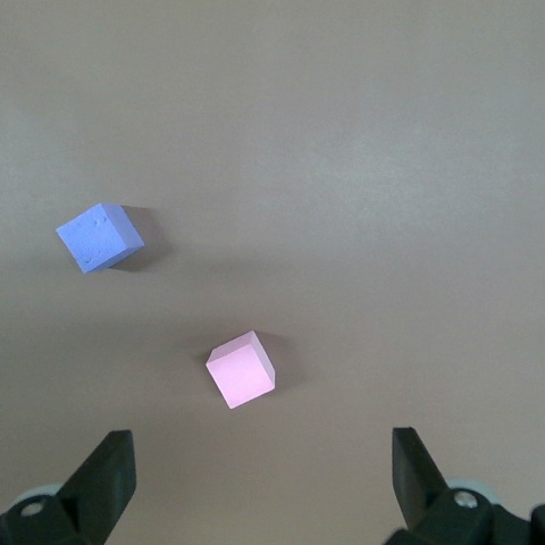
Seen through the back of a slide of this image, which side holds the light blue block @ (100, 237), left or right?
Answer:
Right
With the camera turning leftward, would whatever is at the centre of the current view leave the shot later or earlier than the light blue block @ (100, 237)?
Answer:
Earlier
